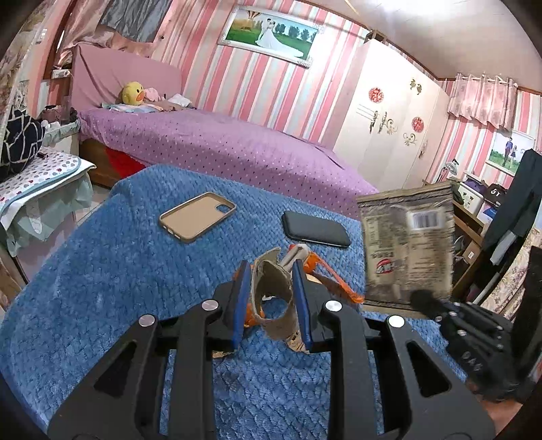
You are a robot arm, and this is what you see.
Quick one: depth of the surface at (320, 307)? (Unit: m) 0.077
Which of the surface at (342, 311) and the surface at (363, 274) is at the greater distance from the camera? surface at (363, 274)
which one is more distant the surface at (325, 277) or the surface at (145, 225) surface at (325, 277)
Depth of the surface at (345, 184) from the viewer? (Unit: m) 1.084
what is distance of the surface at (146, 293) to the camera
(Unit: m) 0.198
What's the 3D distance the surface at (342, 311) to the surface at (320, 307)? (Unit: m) 0.010
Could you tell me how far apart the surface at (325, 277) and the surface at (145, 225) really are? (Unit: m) 0.300
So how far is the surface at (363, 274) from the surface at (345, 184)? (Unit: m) 0.799
